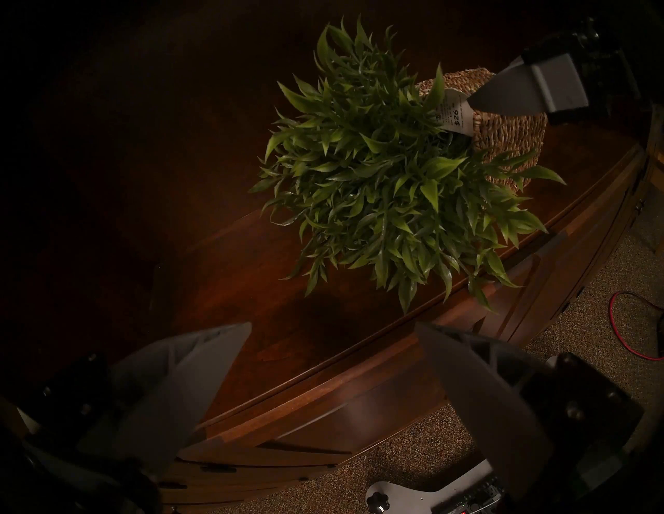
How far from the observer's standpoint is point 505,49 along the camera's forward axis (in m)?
0.389

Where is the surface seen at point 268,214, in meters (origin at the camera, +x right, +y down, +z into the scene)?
(-0.097, -0.069, 0.390)

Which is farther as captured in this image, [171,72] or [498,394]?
[171,72]

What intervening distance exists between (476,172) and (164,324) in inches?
14.83

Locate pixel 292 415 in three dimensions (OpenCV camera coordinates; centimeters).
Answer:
(-3.6, 14.7, 22.2)

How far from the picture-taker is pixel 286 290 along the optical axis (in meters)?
0.283

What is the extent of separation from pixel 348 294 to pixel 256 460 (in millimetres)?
261

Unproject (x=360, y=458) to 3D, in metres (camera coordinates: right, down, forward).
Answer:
(0.096, 0.653, 0.744)

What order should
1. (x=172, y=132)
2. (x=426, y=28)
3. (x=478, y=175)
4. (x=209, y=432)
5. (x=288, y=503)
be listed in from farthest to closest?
1. (x=288, y=503)
2. (x=426, y=28)
3. (x=172, y=132)
4. (x=209, y=432)
5. (x=478, y=175)

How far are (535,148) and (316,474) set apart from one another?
910 mm

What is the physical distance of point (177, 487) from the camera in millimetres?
244

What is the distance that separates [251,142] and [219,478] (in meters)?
0.481

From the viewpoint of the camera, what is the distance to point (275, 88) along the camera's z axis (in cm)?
30.8

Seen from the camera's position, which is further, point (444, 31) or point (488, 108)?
point (444, 31)

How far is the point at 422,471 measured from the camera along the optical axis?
677mm

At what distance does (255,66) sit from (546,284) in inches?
19.69

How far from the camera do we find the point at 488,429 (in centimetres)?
6.4

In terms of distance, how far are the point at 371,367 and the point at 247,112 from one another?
0.337 meters

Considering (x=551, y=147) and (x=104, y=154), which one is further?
(x=551, y=147)

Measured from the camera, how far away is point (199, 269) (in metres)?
0.352

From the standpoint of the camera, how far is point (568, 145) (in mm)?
308

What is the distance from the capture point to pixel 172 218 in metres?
0.356

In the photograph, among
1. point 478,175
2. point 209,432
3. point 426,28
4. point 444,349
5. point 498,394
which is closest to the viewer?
point 498,394
